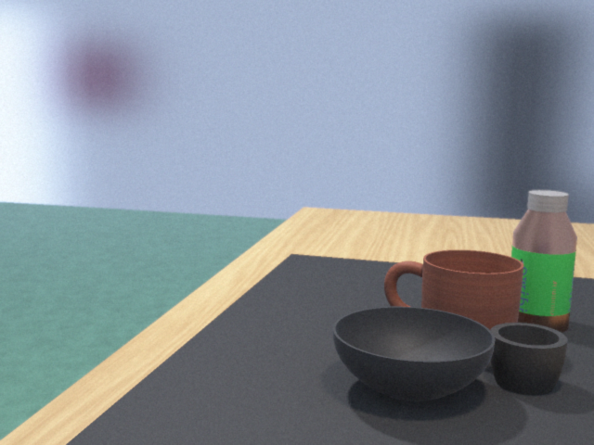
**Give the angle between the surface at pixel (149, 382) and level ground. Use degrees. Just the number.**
0

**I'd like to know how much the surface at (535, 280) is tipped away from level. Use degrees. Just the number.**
90

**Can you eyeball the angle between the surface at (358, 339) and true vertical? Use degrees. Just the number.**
33

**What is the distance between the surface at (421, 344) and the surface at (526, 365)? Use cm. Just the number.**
7.4

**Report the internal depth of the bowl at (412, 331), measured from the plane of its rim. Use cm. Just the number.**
3.4

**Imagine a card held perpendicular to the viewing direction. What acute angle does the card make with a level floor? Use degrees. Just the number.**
79

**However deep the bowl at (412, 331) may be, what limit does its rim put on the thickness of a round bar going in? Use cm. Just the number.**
9.8

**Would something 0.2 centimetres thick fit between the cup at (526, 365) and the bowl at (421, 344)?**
yes

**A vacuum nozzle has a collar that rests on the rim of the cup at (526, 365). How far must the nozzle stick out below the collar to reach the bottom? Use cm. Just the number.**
3.1

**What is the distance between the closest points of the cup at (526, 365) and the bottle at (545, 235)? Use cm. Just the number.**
8.2

